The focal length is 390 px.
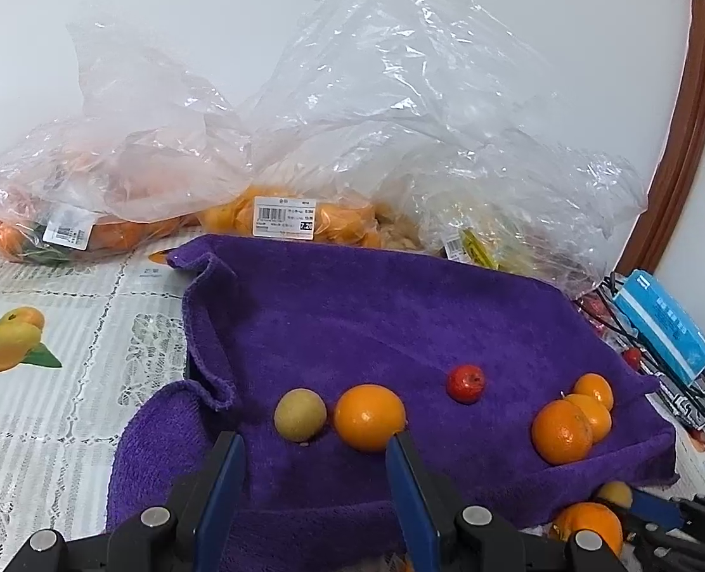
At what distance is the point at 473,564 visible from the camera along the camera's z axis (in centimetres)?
6.3

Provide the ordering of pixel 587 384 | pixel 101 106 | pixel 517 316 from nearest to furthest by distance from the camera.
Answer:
pixel 101 106
pixel 587 384
pixel 517 316

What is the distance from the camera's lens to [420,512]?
0.249 ft

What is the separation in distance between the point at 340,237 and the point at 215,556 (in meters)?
0.30

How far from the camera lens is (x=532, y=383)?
26.8 cm

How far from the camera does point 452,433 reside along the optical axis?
0.673 feet

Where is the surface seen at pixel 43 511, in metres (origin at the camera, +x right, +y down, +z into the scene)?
(-0.130, 0.090, 0.104)

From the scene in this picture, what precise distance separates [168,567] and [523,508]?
15.8 cm

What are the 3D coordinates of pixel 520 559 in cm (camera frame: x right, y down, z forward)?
(3.5, 5.2, 5.8)

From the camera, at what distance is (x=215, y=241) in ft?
0.84

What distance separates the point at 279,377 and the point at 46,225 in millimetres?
208

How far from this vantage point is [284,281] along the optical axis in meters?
0.28

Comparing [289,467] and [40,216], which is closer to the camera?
[289,467]

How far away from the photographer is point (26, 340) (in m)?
0.18

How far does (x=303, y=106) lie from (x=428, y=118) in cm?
7.6

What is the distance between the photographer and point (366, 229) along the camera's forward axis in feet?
1.19

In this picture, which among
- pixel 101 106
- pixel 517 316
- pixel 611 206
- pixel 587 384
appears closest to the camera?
pixel 101 106

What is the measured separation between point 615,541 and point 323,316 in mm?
229

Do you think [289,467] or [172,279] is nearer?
[289,467]

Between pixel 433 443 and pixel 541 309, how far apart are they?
21.8cm

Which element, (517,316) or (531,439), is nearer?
(531,439)

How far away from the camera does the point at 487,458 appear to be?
0.20m

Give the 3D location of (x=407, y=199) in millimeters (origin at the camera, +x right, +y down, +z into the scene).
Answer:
(49, -77, 338)
